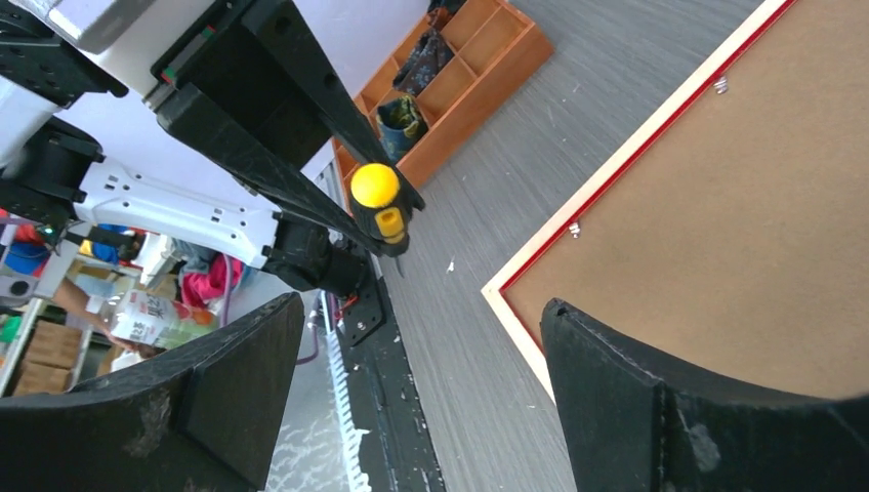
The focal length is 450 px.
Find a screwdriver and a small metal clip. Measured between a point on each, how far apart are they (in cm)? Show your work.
Screwdriver: pixel (381, 205), depth ≈ 19.6 cm
Small metal clip: pixel (719, 84), depth ≈ 36.8 cm
Gap in the image plane ≈ 29.0 cm
Depth gap = 36.8 - 19.6 = 17.2 cm
Distance = √(gap in the image plane² + depth gap²) = √(29.0² + 17.2²) = 33.7 cm
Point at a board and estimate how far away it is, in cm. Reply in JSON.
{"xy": [710, 261], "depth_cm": 32.3}
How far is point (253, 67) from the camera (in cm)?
20.4
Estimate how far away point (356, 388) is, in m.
0.552
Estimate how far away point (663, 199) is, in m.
0.365
